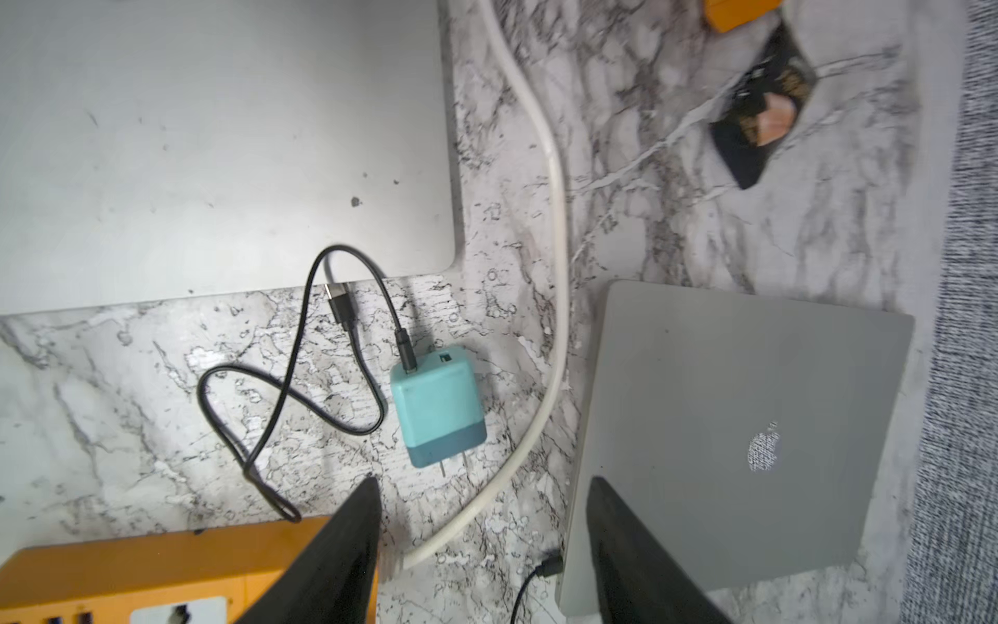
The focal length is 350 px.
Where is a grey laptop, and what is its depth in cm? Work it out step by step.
Position in the image: (733, 434)
Edge pixels: (716, 588), (757, 297)
Apparent size = sqrt((757 - 716)^2 + (588 - 297)^2) = 294 px
True size: about 22.0 cm
Depth = focal length * true size / apparent size = 350 * 22.0 / 294 = 26.2 cm
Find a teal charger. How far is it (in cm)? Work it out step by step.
Position in the image: (442, 419)
Edge pixels: (398, 416), (478, 396)
Apparent size = sqrt((478 - 398)^2 + (416 - 396)^2) = 82 px
True size: about 4.0 cm
Depth = focal length * true size / apparent size = 350 * 4.0 / 82 = 17.1 cm
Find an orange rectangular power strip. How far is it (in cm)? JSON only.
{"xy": [74, 583], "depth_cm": 14.3}
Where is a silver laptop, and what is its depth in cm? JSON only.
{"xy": [220, 137], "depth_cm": 14.4}
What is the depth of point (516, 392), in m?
0.214
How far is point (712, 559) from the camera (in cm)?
27.3
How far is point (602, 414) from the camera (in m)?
0.219
